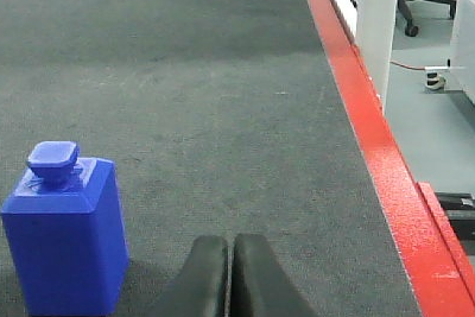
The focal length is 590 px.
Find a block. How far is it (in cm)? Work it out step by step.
Position in the image: (65, 233)
Edge pixels: (50, 141), (77, 316)
Span in pixels = √((77 − 50)² + (316 − 141)²) = 177 px
Actual span ≈ 9.1 cm
Depth = focal length × actual span / span in pixels = 590 × 9.1 / 177 = 30.3 cm
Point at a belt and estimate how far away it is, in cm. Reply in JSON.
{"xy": [149, 20], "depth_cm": 72.7}
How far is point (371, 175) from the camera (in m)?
0.41
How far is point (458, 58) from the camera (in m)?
2.21
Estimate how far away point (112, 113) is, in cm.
51.0
